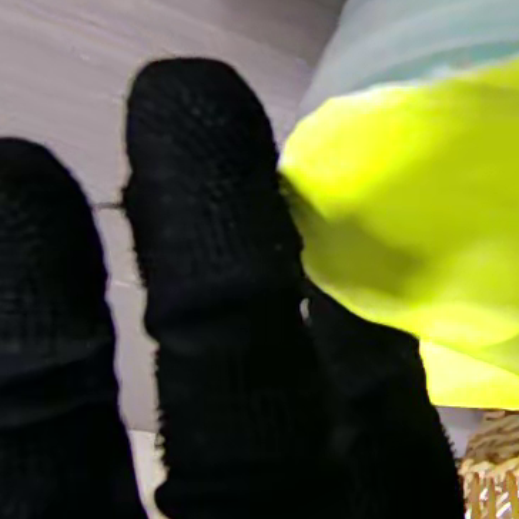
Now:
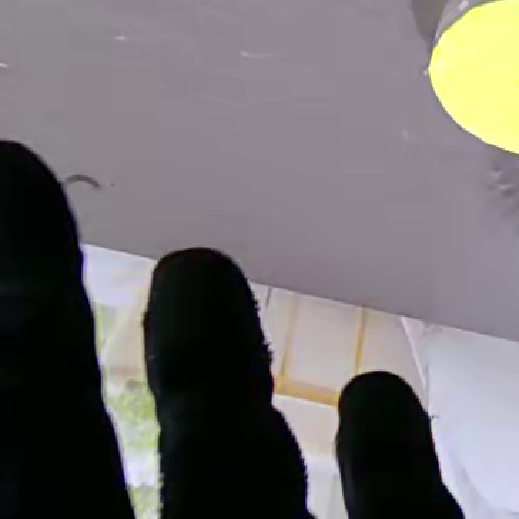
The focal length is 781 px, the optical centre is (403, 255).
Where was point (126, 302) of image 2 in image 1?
hidden
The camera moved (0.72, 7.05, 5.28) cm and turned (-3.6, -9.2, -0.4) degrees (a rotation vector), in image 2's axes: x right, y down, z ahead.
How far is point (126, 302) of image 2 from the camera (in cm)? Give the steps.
In image 1: hidden, so can't triangulate
Depth ≈ 51.3 cm
